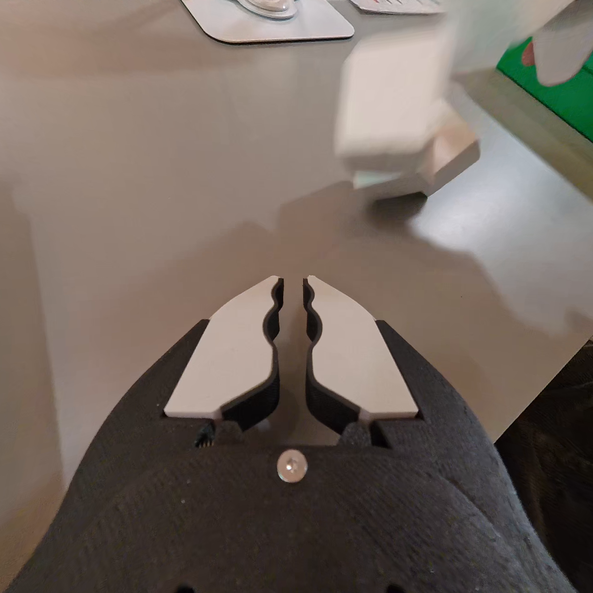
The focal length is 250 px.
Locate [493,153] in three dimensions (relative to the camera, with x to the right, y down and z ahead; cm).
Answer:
(24.4, -17.8, 30.9)

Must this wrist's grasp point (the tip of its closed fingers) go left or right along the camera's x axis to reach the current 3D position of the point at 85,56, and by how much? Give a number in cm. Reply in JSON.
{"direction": "left", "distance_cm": 20.5}

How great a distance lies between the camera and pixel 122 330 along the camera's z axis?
151mm

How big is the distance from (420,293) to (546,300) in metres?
0.127

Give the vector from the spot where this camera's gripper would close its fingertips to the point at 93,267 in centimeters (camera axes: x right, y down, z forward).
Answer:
(-13.1, -0.9, 1.8)

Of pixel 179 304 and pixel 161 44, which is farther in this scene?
pixel 161 44

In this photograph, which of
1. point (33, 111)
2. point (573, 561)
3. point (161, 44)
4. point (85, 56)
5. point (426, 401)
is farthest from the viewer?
point (161, 44)

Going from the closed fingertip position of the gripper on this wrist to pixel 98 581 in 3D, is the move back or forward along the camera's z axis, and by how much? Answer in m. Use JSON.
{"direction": "back", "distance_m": 0.107}

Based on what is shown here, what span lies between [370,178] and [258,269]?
0.372ft

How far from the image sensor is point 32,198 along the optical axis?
17.4cm

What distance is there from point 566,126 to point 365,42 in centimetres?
32.9

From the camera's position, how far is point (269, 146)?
0.241 metres

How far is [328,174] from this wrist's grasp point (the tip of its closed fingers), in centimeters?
14.8

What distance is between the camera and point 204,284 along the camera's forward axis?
0.173 m

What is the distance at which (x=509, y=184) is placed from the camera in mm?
288

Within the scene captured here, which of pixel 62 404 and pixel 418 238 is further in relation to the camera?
pixel 418 238

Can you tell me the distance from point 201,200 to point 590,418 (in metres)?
0.378

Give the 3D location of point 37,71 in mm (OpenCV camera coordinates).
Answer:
(-232, -202, 223)

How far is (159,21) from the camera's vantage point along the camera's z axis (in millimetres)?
290

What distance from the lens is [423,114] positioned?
13.7 cm

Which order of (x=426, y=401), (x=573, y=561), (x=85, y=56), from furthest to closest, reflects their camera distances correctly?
(x=85, y=56) > (x=573, y=561) > (x=426, y=401)

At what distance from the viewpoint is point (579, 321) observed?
8.74 inches

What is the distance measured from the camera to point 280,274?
0.187m

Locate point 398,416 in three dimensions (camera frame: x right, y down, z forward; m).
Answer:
(0.026, 0.031, 0.063)

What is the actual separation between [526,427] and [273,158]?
12.85 inches

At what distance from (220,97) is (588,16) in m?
0.283

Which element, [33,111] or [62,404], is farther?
[33,111]
